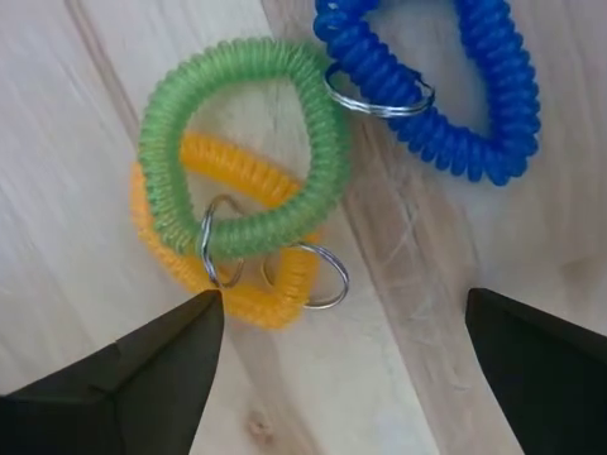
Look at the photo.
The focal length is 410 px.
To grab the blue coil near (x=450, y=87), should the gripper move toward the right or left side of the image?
right
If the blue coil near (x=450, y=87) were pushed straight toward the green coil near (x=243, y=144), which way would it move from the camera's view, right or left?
left
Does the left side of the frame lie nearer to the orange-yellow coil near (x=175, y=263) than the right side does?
yes
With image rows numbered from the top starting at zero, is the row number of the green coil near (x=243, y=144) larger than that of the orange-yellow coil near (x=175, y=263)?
no
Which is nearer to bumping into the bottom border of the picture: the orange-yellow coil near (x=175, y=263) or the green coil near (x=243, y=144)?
the orange-yellow coil
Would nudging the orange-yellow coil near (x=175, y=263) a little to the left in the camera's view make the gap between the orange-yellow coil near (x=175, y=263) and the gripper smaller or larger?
larger
